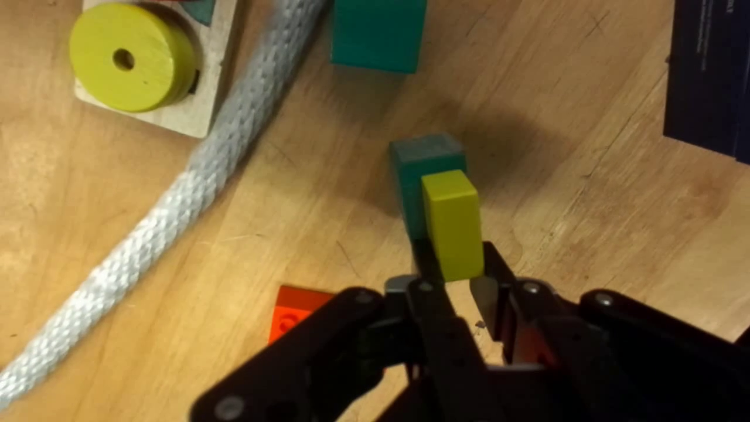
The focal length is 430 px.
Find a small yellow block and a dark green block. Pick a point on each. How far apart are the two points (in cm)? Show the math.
Small yellow block: at (452, 197), depth ~ 14.7 cm
Dark green block: at (378, 25), depth ~ 16.0 cm
Difference across the image ~ 6.9 cm
Depth difference = 16.0 - 14.7 = 1.3 cm
Distance = sqrt(difference across the image**2 + depth difference**2) = sqrt(6.9**2 + 1.3**2) = 7.0 cm
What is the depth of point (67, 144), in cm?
19.3
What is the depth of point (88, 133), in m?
0.191
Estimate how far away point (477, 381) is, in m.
0.082
